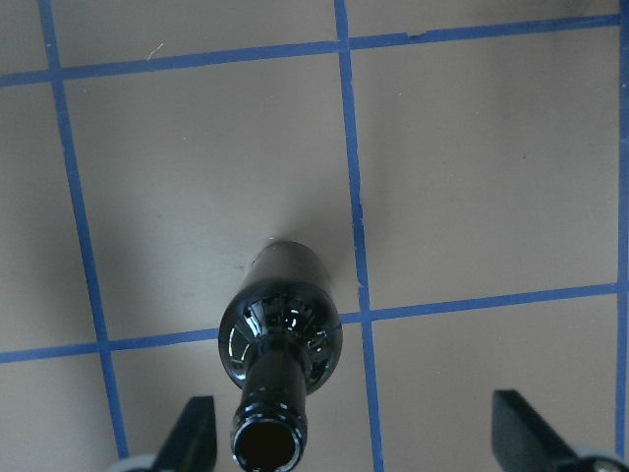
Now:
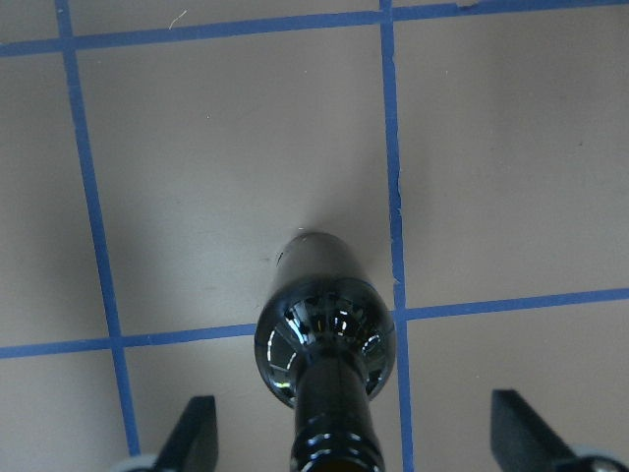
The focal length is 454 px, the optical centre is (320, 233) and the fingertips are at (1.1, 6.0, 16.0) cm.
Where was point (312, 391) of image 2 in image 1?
[258, 374]
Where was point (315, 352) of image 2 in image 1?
[266, 344]
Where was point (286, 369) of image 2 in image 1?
[241, 360]
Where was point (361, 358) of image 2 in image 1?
[306, 350]
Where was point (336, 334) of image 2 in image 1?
[286, 329]
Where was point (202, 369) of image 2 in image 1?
[184, 370]
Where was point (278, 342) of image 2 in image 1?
[237, 338]
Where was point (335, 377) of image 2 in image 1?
[279, 363]
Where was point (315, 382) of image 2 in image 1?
[261, 366]
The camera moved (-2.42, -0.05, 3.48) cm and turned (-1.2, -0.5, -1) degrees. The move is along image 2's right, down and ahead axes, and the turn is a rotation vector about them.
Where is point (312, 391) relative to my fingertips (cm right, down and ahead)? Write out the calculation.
Same point in image 1: (258, 374)
Lens distortion: small
Corrected for the turn = (258, 374) rotated by (1.2, 0.5, 1) degrees = (260, 362)
Disparity in x = 260 − 312 = -52 px
Pixels from centre = 260 − 320 = -60 px
Depth = (focal length × move right − pixels from centre × move ahead) ÷ disparity = (454 × (-2.42) − (-60) × 3.48) ÷ (-52) = (-1098.68 − (-208.8)) ÷ (-52) = -889.88 ÷ (-52) = 17.1 cm
Right of the camera = (x − centre x) × depth ÷ focal length = (312 − 320) × 17.1 ÷ 454 = -0.3 cm
Down from the camera = (y − centre y) × depth ÷ focal length = (391 − 233) × 17.1 ÷ 454 = 6.0 cm
Offset = (right, down, depth) − fingertips = (-0.3, 6.0, 17.1) − (1.1, 6.0, 16.0) = (-1.4, 0.0, 1.1) cm
Between the fingers? maybe
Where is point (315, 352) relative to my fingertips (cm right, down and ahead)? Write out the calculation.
Same point in image 1: (266, 344)
Lens distortion: small
Corrected for the turn = (266, 344) rotated by (1.2, 0.5, 1) degrees = (268, 333)
Disparity in x = 268 − 315 = -47 px
Pixels from centre = 268 − 320 = -52 px
Depth = (focal length × move right − pixels from centre × move ahead) ÷ disparity = (454 × (-2.42) − (-52) × 3.48) ÷ (-47) = (-1098.68 − (-180.96)) ÷ (-47) = -917.72 ÷ (-47) = 19.5 cm
Right of the camera = (x − centre x) × depth ÷ focal length = (315 − 320) × 19.5 ÷ 454 = -0.2 cm
Down from the camera = (y − centre y) × depth ÷ focal length = (352 − 233) × 19.5 ÷ 454 = 5.1 cm
Offset = (right, down, depth) − fingertips = (-0.2, 5.1, 19.5) − (1.1, 6.0, 16.0) = (-1.3, -0.9, 3.5) cm
Between the fingers? no
